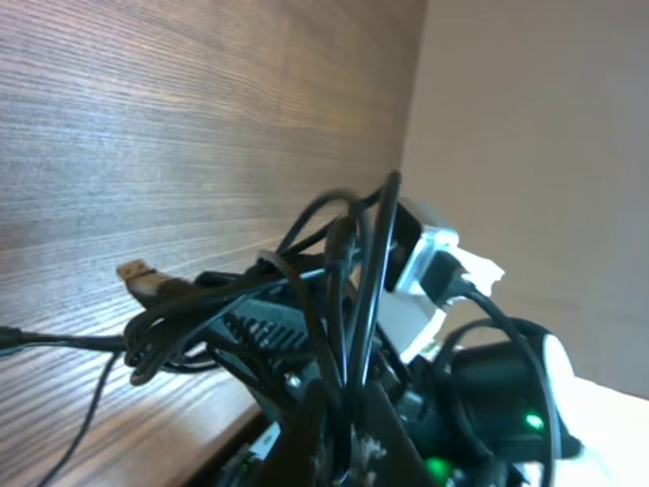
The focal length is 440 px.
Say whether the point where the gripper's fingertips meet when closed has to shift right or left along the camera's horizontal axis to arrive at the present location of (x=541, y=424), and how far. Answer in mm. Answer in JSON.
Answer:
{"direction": "right", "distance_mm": 110}

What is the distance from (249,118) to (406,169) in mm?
516

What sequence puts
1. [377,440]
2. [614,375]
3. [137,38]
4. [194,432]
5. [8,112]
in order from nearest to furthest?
1. [377,440]
2. [8,112]
3. [137,38]
4. [194,432]
5. [614,375]

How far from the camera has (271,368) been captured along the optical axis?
20.2 centimetres

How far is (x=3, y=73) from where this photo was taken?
21.5 cm

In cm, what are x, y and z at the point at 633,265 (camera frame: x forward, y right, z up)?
(71.1, 52.4, -3.8)

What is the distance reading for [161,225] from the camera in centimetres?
32.7

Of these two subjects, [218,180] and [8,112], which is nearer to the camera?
[8,112]

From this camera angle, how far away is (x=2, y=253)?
232 mm

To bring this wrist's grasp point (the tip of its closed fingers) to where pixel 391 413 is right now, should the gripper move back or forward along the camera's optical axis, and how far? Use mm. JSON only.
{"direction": "back", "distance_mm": 20}

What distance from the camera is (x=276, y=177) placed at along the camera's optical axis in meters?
0.454

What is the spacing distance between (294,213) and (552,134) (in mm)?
509

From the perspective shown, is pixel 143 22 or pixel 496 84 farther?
pixel 496 84

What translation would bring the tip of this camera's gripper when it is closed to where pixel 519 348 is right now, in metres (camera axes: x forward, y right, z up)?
(0.135, 0.101, -0.023)

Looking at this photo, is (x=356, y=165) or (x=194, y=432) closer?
(x=194, y=432)

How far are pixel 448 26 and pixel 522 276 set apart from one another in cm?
47.8

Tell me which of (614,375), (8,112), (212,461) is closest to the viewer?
(8,112)

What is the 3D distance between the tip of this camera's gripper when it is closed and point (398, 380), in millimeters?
125

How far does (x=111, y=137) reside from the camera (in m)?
0.273

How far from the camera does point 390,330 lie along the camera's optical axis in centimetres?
22.5

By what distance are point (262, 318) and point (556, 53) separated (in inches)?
29.94

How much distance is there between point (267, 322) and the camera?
20.6 centimetres

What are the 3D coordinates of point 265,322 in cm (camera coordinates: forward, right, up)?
(20.6, -2.7, -3.7)

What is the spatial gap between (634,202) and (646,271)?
0.390ft

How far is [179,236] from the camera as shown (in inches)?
13.59

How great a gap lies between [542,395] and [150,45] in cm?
30.9

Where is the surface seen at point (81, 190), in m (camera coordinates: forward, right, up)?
(0.264, -0.142, 0.031)
